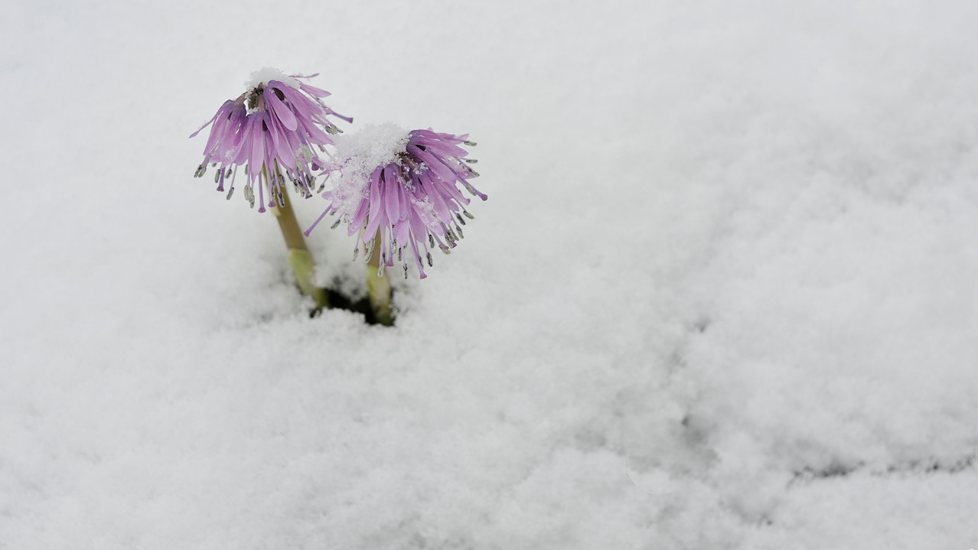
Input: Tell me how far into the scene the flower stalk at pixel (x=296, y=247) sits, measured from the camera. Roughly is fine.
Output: 23cm from the camera.
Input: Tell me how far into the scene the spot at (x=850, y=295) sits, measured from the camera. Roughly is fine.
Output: Depth: 25cm.
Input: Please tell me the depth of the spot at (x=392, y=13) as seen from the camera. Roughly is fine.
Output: I'd estimate 28cm.
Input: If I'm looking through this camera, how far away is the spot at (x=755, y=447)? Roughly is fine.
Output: About 24cm.
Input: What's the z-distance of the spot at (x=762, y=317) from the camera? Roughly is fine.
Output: Around 24cm.
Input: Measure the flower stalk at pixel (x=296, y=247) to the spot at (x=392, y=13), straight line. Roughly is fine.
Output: Best guess: 9cm.
